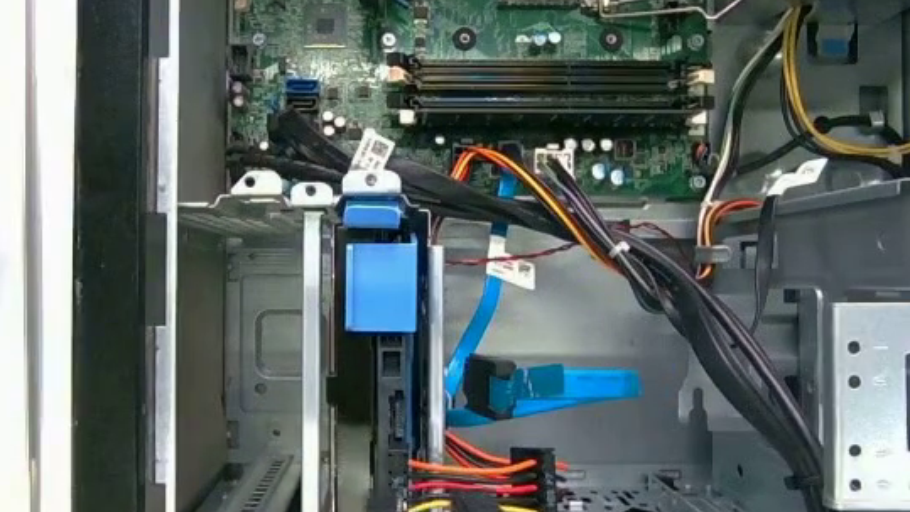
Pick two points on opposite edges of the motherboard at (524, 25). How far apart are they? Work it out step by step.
Actual span ≈ 24.5 cm
Opposite edges: (232, 25), (706, 25)
Span in pixels = 706 - 232 = 474 px
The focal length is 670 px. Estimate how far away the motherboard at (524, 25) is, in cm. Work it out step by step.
Depth = focal length · actual span / span in pixels = 670 · 24.5 / 474 = 34.6 cm
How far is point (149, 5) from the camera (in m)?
0.190
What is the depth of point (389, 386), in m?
0.205
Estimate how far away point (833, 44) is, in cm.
35.3
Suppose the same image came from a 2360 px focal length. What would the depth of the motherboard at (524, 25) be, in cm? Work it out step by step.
Depth = focal length · actual span / span in pixels = 2360 · 24.5 / 474 = 122.0 cm
